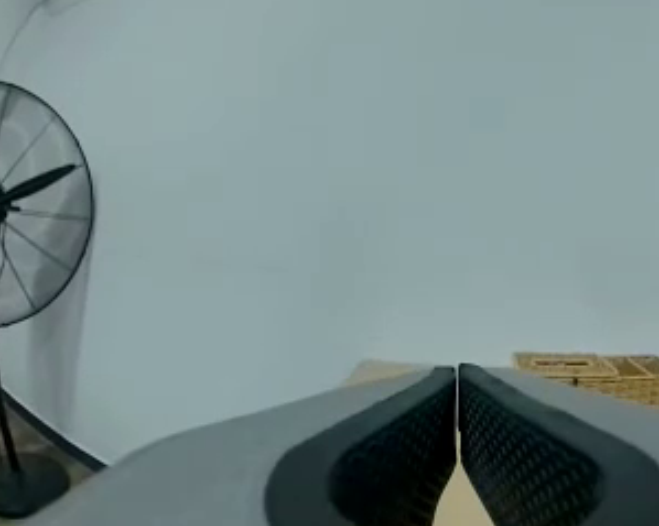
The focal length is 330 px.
1. Quick one: the spot at column 426, row 225 nearer the lens than the spot at column 161, row 25?
yes
2. Quick one: the spot at column 516, row 49 nearer the lens than the spot at column 161, row 192?
yes
3. Quick one: the spot at column 195, row 377 nearer the lens than the spot at column 510, row 225?
no
4. How much distance separates the camera from the spot at column 642, row 75? Report lengths in millimeters.
559 mm
